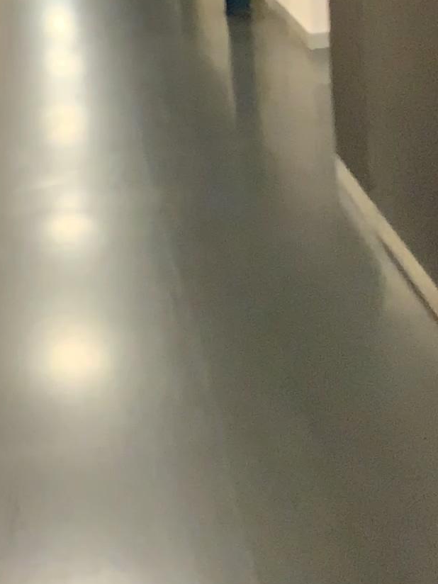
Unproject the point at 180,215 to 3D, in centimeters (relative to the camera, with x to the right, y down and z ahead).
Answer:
(-13, -25, 375)

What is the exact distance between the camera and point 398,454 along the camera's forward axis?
2435mm

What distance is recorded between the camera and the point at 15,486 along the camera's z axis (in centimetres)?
246

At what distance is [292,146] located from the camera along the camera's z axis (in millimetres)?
4248

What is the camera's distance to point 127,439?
102 inches

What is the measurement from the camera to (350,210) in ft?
12.0

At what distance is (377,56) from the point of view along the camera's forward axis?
3.08 meters

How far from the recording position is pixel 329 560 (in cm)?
214

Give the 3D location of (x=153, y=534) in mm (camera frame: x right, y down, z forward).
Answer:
(-128, 474, 2269)

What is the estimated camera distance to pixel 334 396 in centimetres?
267

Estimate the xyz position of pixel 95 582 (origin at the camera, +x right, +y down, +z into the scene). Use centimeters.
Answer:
(-23, 54, 216)

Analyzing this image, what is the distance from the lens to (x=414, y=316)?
2990mm
